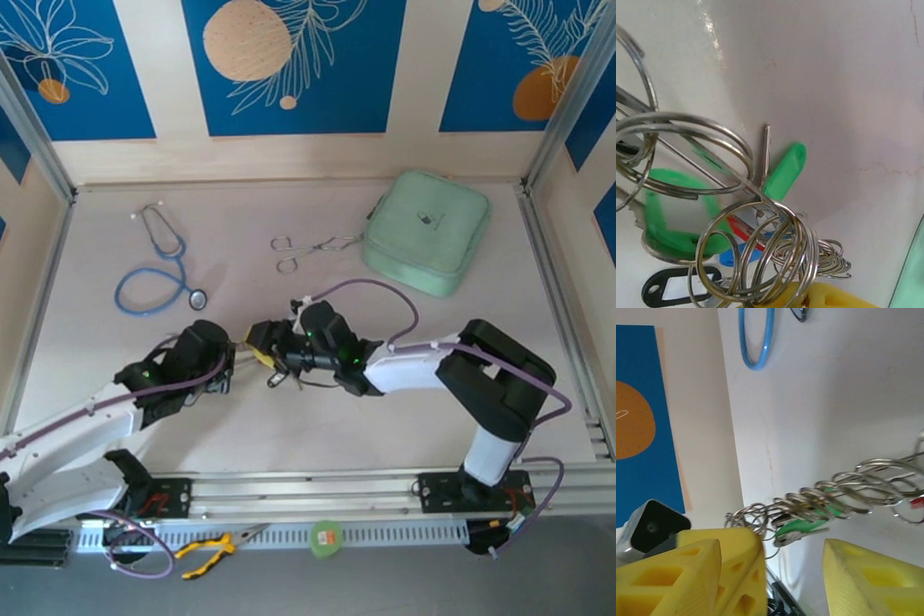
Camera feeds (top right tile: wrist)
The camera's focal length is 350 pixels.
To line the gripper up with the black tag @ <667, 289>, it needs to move 74 millimetres to the left.
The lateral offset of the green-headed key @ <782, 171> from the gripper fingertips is 13 millimetres to the left.
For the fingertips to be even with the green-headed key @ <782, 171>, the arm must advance 118 millimetres.
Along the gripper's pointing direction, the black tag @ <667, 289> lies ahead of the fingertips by 71 millimetres.
